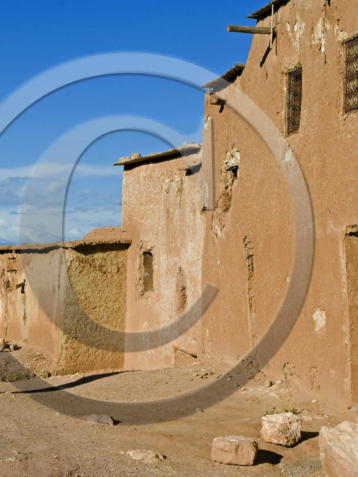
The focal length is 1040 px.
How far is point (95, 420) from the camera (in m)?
10.605
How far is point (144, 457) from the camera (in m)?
8.516
